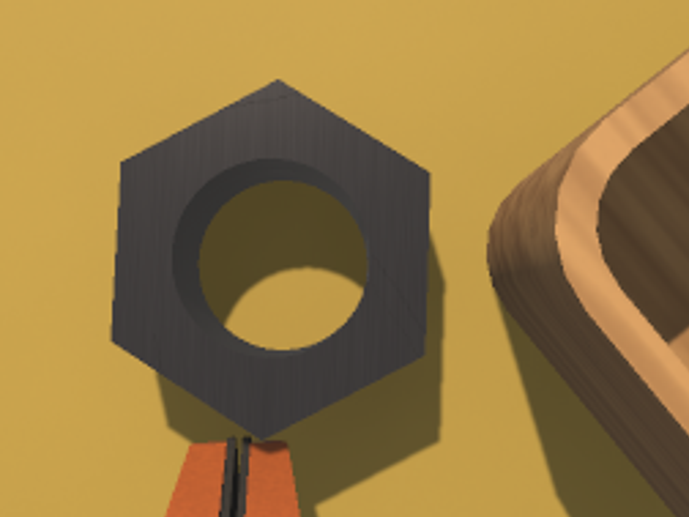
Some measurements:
The spot at pixel (457, 116) is how far from the camera (cm)?

13.5 centimeters

How far from the spot at pixel (457, 116) is the nut @ (181, 217) (cm)?

4.5 centimeters

Could you work out the distance between the spot at pixel (438, 132) and the spot at pixel (687, 1) (cm)?

4.0 centimeters

what is distance of the nut @ (181, 217) to the camera
I need it in cm.

11.5 centimeters

What's the distance from my viewpoint to the spot at pixel (687, 1) (cm)?

13.6 centimeters

Quick one: depth of the spot at pixel (12, 203) (cm)?

13.5 centimeters

